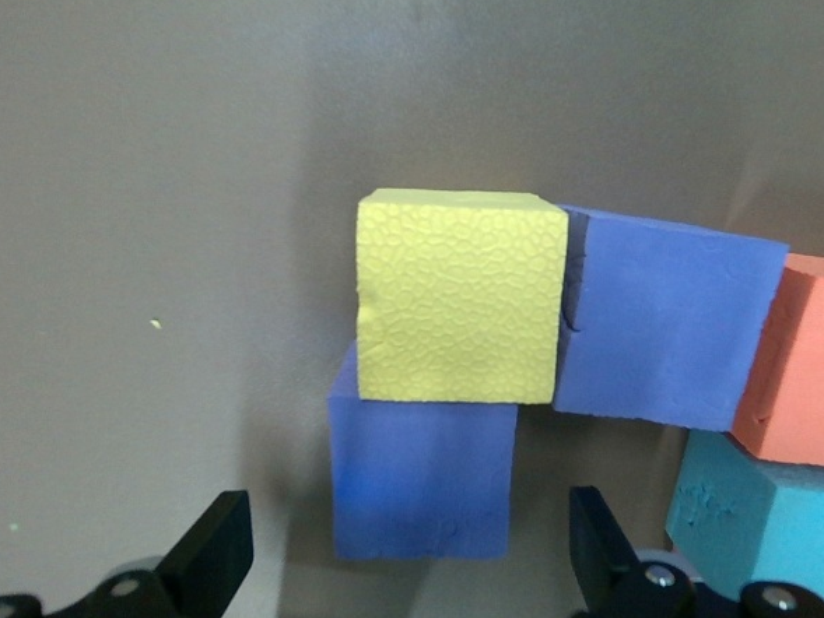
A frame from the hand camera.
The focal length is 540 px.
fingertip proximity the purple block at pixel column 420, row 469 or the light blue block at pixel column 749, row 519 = the purple block
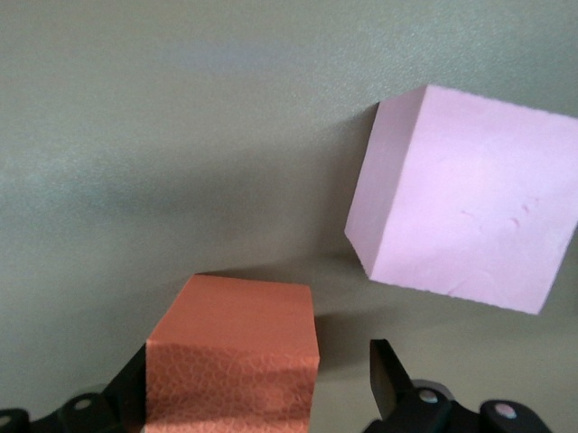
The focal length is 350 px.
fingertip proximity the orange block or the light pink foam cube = the orange block
